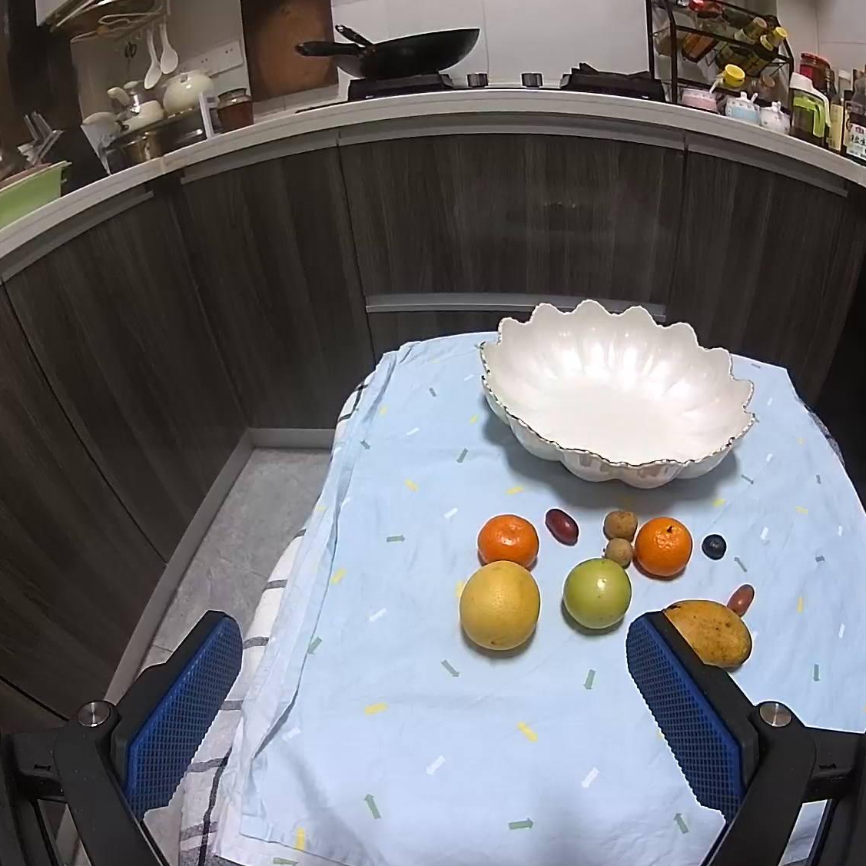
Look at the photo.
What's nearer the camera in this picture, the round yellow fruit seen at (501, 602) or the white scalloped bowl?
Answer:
round yellow fruit
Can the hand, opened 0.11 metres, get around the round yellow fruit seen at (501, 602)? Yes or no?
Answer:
yes
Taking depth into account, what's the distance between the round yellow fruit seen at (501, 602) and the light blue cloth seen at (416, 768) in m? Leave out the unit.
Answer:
0.119
